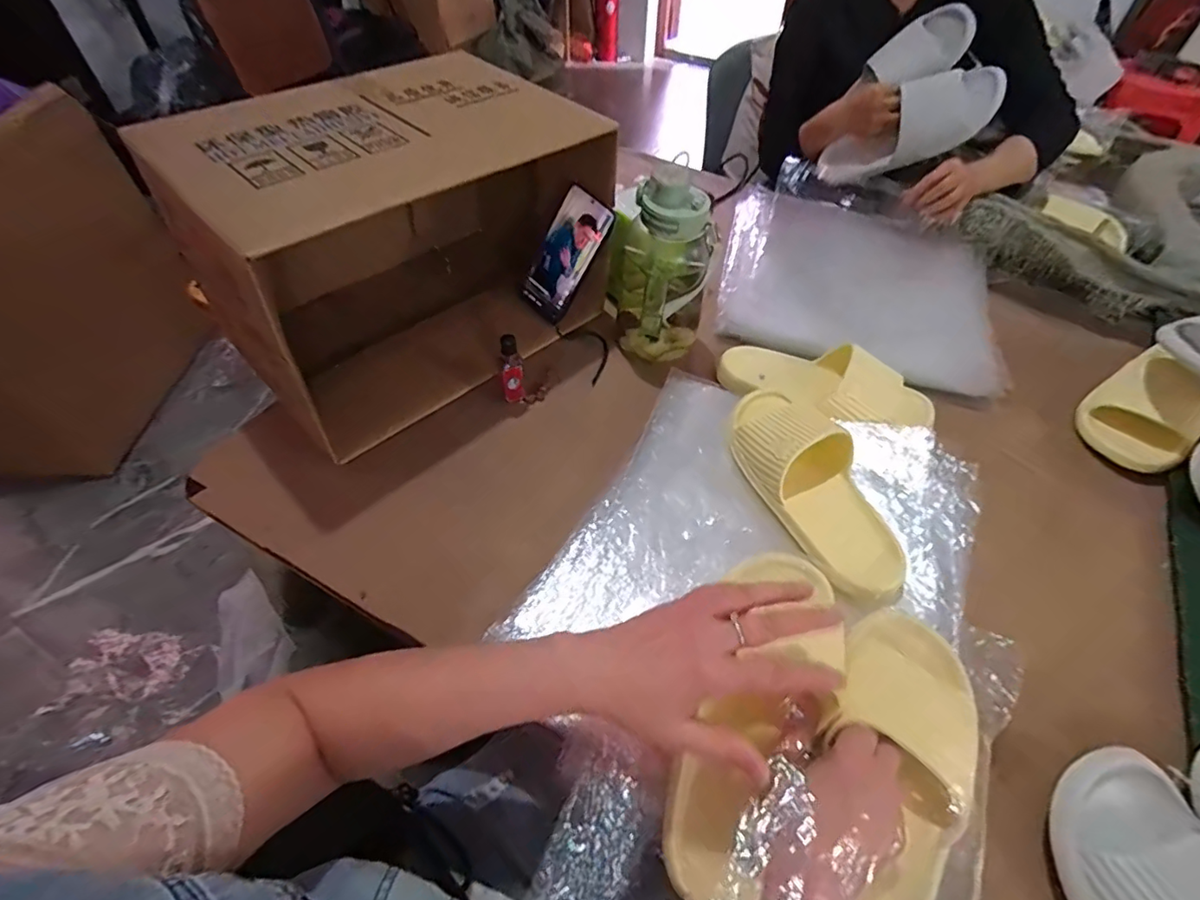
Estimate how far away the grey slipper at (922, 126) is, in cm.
89.5
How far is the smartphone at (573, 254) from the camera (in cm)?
68.7
